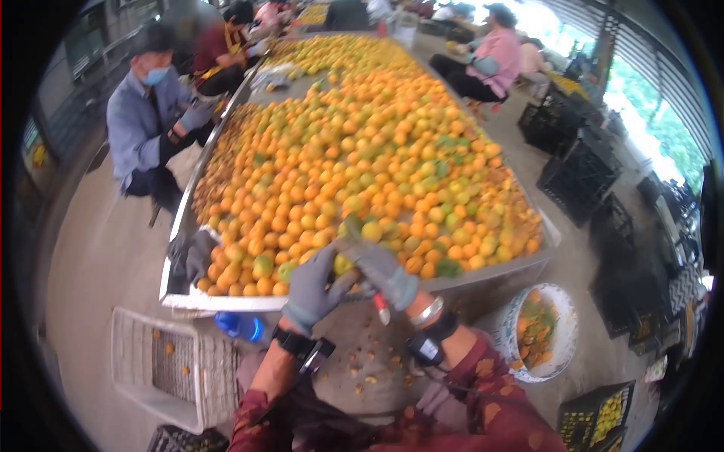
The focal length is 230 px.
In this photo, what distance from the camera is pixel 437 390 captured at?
34.5 cm

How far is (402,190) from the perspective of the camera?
1.983 ft

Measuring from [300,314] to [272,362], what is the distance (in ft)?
0.303

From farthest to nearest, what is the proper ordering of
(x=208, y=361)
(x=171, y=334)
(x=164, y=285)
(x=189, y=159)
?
(x=189, y=159), (x=171, y=334), (x=208, y=361), (x=164, y=285)

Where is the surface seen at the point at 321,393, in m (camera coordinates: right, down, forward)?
(-0.159, 0.618, 0.631)

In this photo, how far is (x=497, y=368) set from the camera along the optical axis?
0.257 metres

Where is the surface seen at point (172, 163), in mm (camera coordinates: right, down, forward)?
(-1142, -320, 981)

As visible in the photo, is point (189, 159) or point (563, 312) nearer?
point (563, 312)

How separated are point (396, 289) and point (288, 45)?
197.3cm

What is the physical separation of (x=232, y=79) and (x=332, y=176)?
1463mm

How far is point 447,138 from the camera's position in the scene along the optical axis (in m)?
0.645

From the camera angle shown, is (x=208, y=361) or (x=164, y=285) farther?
(x=208, y=361)

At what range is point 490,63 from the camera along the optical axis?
1.021 m

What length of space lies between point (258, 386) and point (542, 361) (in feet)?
2.676

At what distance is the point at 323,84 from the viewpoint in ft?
3.254

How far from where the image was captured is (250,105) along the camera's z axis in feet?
2.713

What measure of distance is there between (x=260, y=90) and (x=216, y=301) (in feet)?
3.472

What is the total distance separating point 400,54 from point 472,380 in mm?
1795

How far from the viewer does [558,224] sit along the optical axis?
1.104 m

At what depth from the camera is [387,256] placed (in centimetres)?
34.3

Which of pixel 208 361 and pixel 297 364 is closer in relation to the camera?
pixel 297 364

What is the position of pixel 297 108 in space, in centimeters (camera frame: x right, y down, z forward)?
(-26.9, -43.0, 80.8)

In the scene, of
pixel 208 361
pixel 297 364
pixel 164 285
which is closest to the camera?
pixel 297 364
